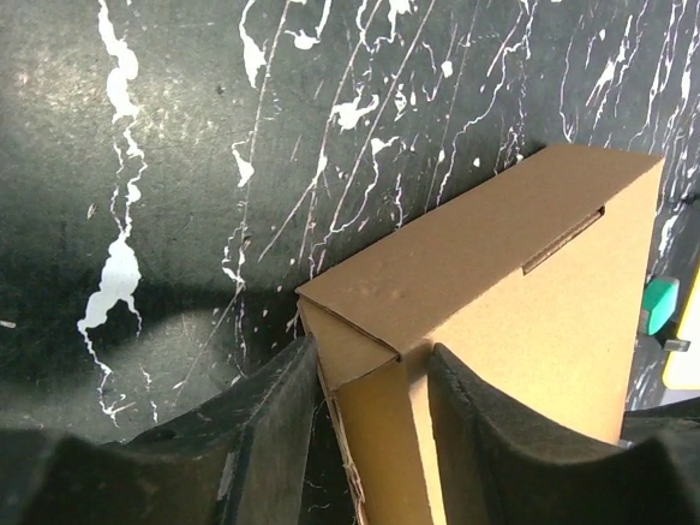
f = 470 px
**Robot, how far are your fingertips from the box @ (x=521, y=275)? Roughly is fine.**
7 centimeters

